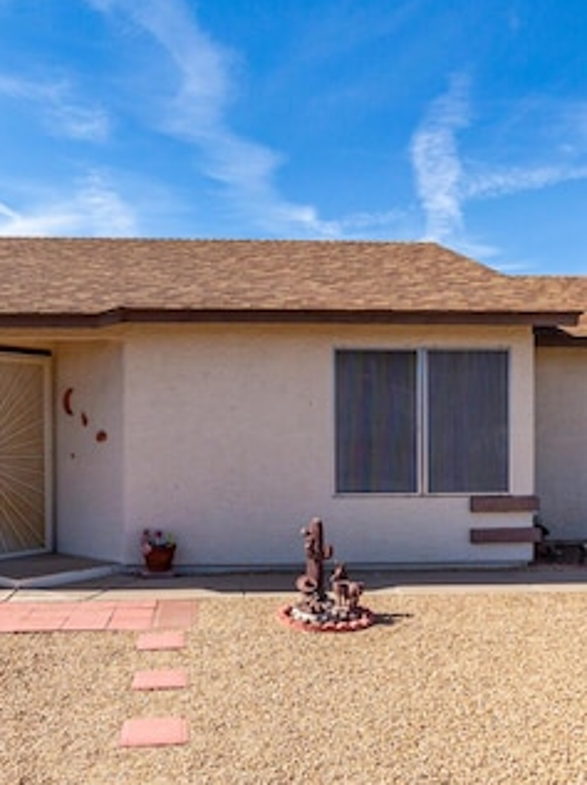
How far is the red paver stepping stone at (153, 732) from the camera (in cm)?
378.3
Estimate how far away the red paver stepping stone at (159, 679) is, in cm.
458.8
